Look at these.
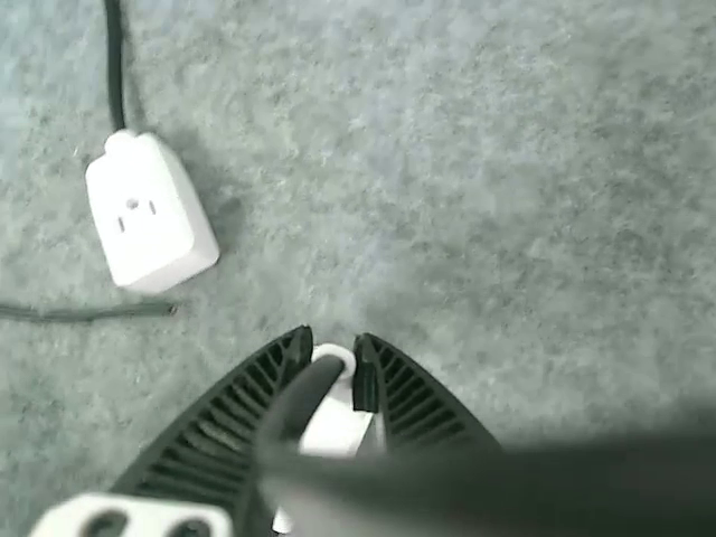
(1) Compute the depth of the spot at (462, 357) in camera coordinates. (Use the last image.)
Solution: That's 6.5 inches.
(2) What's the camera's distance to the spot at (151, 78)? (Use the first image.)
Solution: The camera is 7.5 inches from the spot at (151, 78).
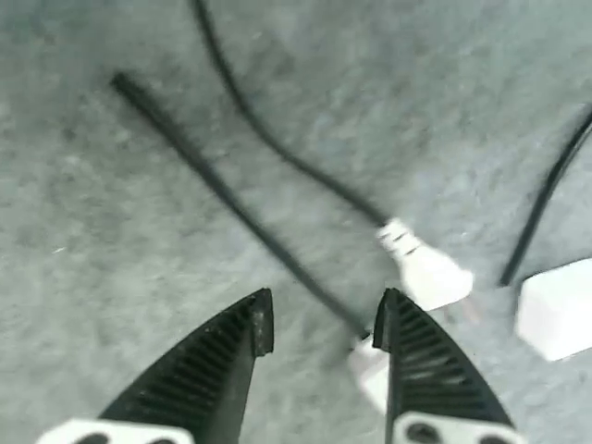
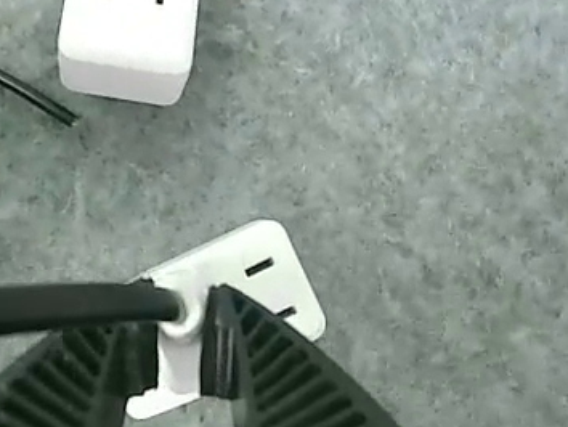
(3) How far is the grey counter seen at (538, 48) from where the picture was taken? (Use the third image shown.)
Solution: It's roughly 8.6 inches from the lens.
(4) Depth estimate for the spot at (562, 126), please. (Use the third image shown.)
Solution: 8.6 inches, roughly.
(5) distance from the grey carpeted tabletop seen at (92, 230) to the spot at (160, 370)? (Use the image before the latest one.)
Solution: 3.4 inches or so.
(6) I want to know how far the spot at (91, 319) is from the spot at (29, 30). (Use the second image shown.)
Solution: I get 4.3 inches.
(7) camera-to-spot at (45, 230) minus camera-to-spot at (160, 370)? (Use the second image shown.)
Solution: About 2.5 inches further away.
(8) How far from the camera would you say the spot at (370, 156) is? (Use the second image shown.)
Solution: Close to 7.1 inches.
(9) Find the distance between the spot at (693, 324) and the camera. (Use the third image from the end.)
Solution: About 5.9 inches.
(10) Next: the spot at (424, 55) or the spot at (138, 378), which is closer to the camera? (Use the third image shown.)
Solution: The nearer one is the spot at (138, 378).
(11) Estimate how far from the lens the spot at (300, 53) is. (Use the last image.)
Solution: Approximately 8.0 inches.
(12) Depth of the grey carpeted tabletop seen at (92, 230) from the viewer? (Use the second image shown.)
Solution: 6.2 inches, roughly.
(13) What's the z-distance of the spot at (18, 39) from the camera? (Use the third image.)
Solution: About 7.8 inches.
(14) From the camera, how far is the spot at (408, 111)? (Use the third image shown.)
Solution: The camera is 8.2 inches from the spot at (408, 111).
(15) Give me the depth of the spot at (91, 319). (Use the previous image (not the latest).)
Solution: Roughly 6.9 inches.
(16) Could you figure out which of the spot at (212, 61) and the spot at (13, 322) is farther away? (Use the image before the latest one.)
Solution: The spot at (13, 322) is the more distant one.
